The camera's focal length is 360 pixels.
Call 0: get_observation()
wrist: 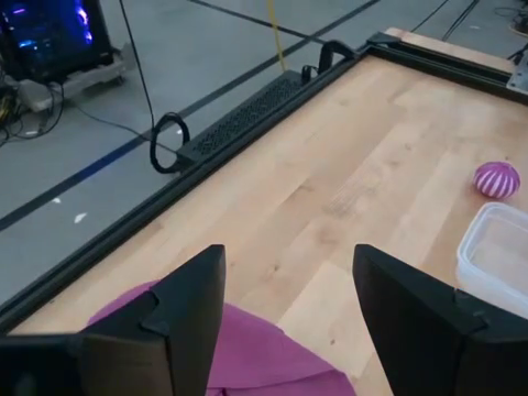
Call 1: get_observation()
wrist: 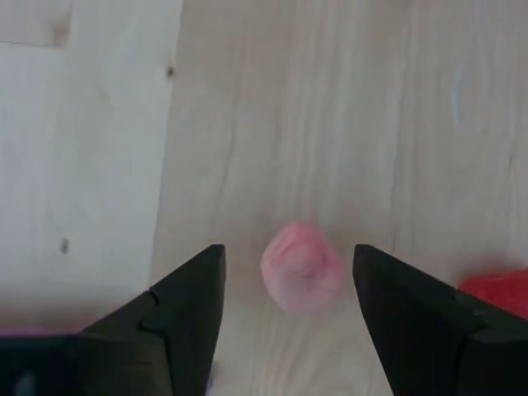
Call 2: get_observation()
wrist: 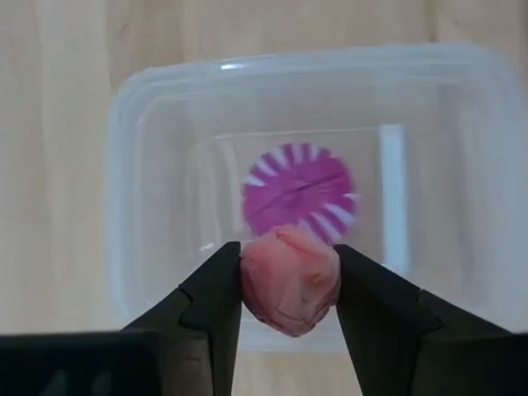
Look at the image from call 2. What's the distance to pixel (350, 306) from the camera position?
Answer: 0.1 m
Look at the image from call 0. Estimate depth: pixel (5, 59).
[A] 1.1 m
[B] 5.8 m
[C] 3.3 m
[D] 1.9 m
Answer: D
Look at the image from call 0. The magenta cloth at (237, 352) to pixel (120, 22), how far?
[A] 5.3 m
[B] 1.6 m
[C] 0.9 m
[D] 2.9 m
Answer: D
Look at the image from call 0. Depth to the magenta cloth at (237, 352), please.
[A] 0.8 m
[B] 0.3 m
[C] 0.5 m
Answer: B
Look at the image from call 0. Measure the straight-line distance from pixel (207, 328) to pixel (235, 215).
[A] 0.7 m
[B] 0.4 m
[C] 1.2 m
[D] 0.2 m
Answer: B
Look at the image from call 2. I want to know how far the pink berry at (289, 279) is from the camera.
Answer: 0.1 m
